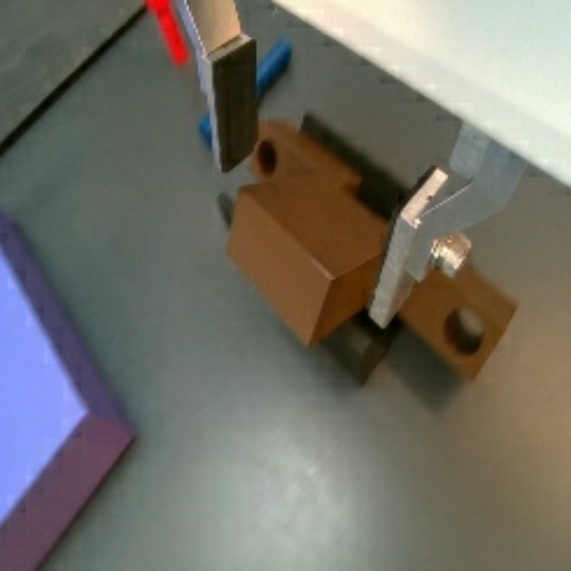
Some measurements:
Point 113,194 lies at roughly 0.325 metres from the camera.
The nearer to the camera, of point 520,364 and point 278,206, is point 278,206.
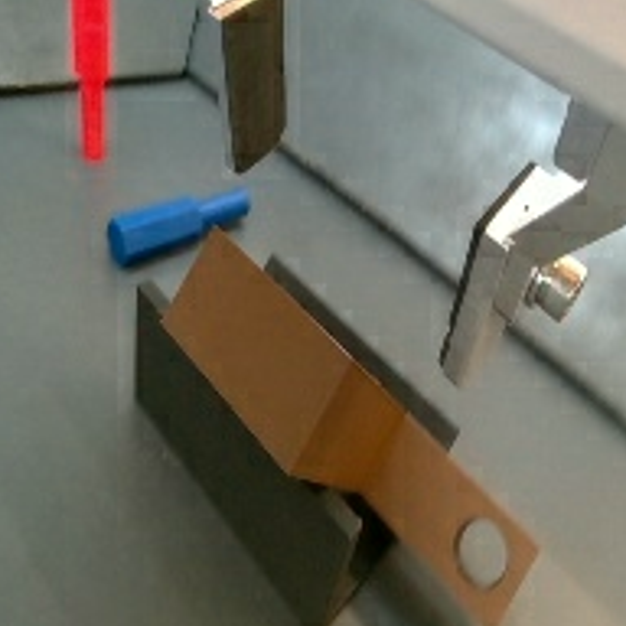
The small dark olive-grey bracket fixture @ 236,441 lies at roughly 0.188 metres from the camera.
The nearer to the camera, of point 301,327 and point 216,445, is point 301,327.
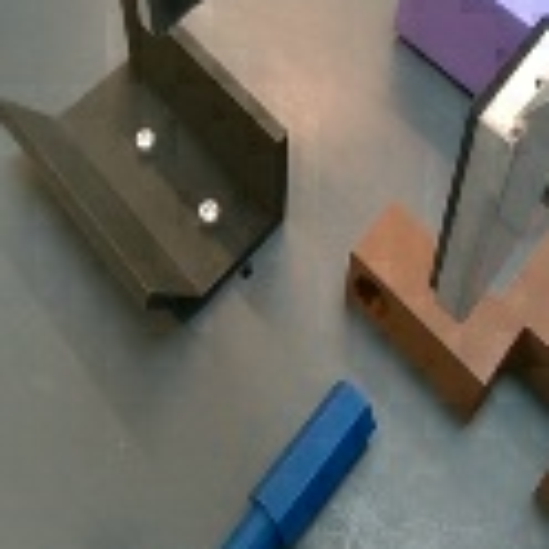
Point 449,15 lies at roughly 0.370 metres from the camera.
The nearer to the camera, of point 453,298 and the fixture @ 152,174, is point 453,298.
